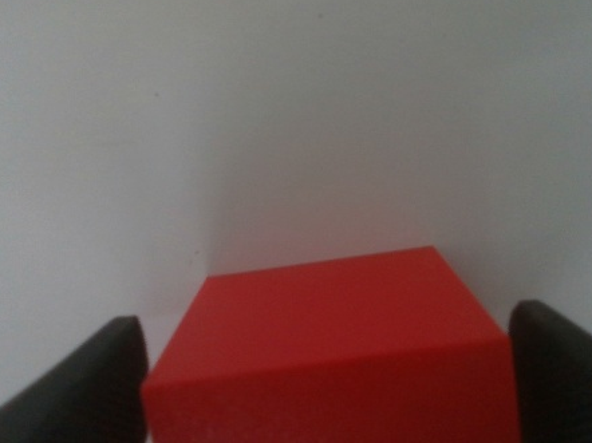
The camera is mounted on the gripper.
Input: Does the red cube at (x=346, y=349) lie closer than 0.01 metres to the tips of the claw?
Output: no
